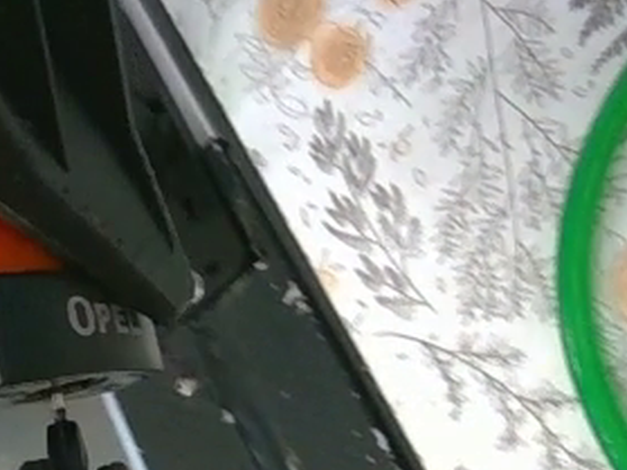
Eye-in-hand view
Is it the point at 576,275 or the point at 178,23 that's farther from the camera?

Checking the point at 576,275 against the point at 178,23, the farther from the camera turns out to be the point at 178,23.

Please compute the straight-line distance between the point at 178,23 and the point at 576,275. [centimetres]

In the real scene, the point at 178,23 and the point at 576,275 are separated by 25.2 cm, point to point.

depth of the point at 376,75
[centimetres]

The camera depth at the point at 376,75 is 45.9 cm.

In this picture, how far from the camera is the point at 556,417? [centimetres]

The point at 556,417 is at a depth of 39.0 cm.

